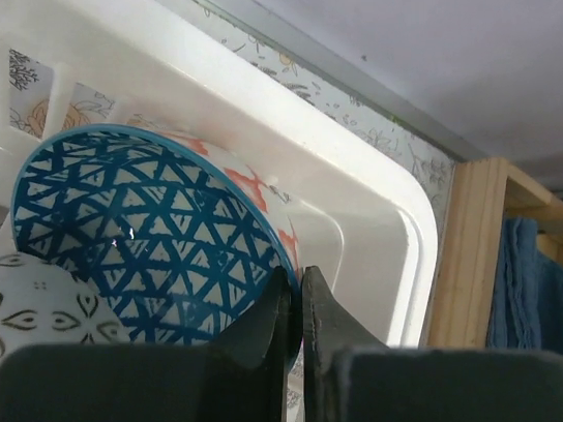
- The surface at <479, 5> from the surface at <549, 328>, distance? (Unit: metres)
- Approximately 0.346m.
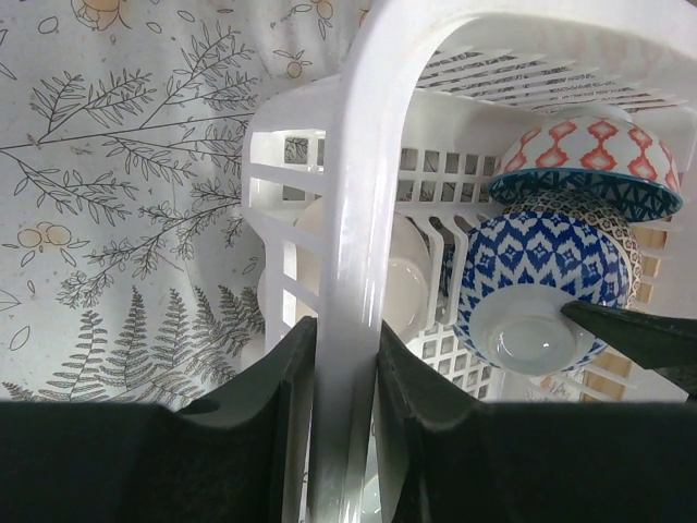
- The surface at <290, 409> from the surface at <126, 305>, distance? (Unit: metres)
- Approximately 0.162m.
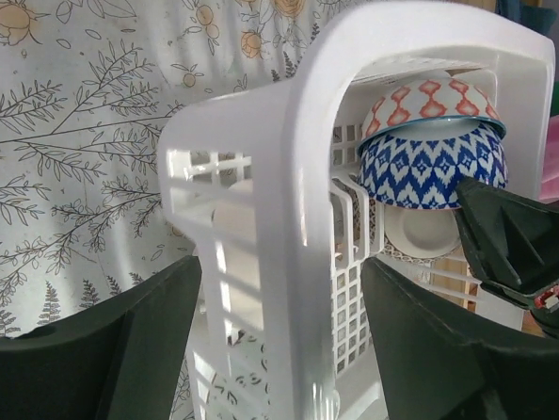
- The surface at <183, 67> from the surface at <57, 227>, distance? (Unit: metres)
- Approximately 0.116m.
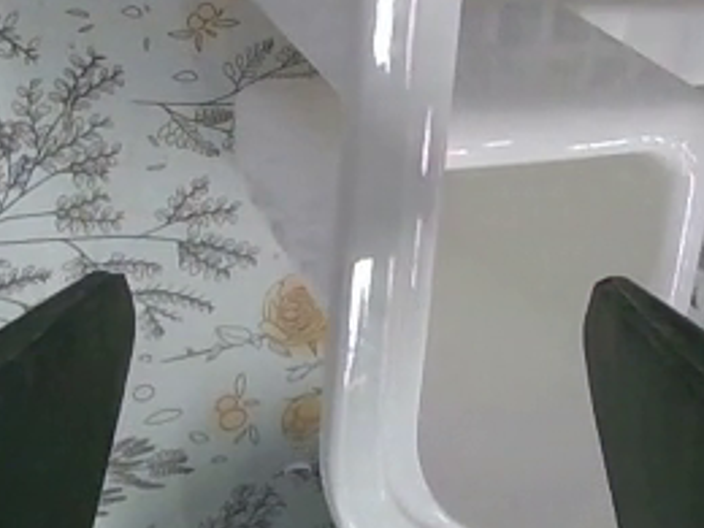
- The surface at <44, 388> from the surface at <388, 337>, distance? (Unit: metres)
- Approximately 0.068m.
